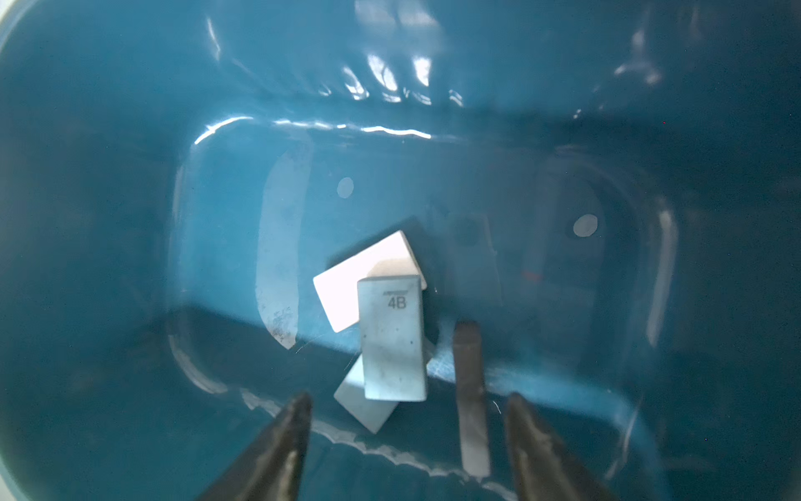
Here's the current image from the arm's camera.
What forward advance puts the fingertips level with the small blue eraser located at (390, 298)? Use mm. 26 millimetres
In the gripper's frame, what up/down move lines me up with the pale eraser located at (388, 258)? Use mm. 32 millimetres up
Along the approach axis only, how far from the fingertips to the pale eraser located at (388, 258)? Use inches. 1.6 inches
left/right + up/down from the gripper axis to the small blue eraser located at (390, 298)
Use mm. 6 millimetres to the left / 24 millimetres up
